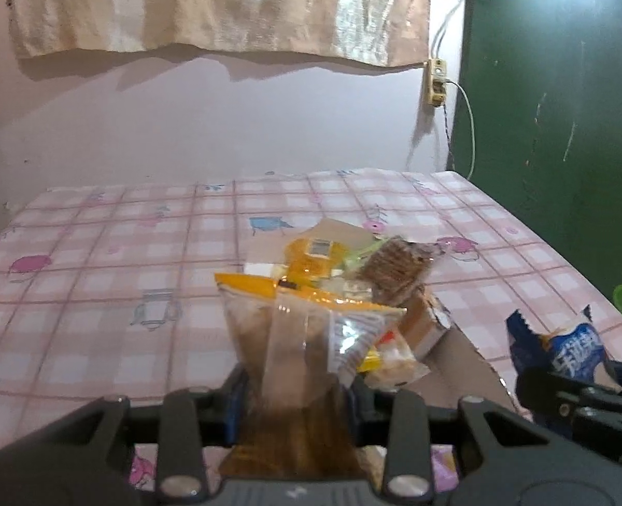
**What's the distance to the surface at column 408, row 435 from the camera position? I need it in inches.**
3.0 in

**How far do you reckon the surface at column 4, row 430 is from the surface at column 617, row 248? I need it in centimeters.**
105.1 cm

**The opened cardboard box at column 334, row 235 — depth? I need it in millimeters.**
424 mm

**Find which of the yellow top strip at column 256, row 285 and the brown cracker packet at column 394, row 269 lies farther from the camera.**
The brown cracker packet

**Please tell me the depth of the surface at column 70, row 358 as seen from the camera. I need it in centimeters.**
29.3 cm

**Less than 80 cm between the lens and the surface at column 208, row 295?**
Yes

